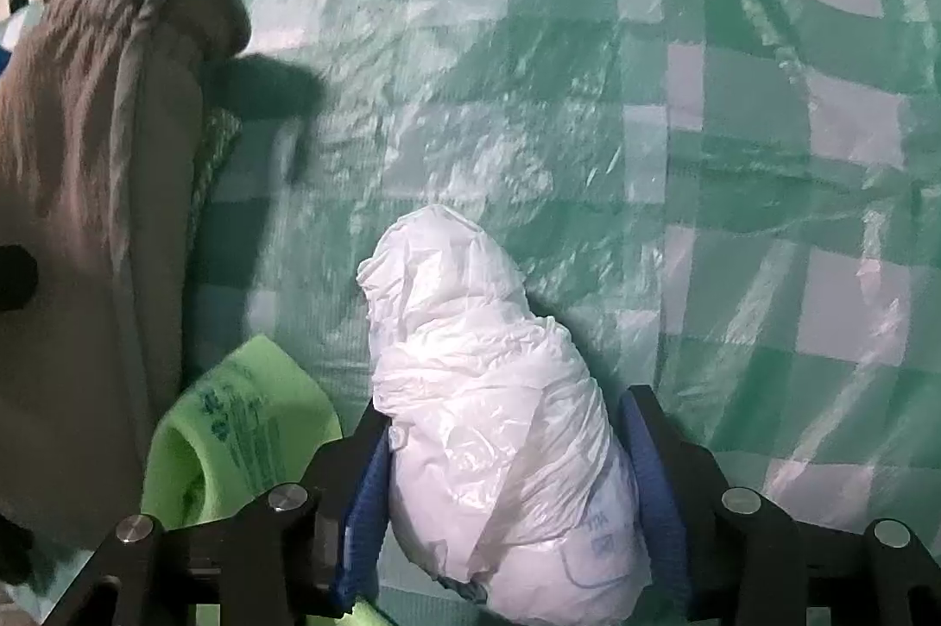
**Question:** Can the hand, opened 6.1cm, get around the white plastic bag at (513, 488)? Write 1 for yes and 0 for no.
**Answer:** 1

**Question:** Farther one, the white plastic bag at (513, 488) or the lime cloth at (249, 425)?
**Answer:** the lime cloth

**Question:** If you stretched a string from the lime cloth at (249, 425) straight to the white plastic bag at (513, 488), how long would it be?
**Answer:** roughly 3.5in

